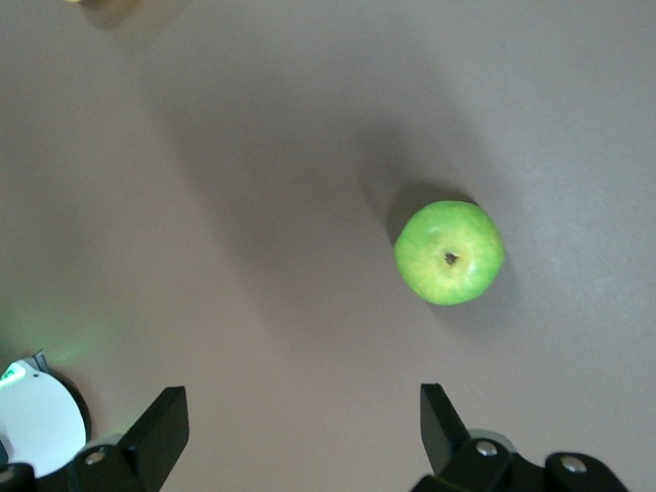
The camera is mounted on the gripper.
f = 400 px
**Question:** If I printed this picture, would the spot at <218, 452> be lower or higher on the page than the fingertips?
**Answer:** lower

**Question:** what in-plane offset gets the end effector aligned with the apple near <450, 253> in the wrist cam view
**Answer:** 9.3 cm right, 4.3 cm up

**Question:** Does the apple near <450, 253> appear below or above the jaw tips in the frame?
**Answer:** above

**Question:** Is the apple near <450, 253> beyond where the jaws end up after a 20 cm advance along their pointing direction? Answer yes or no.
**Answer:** no

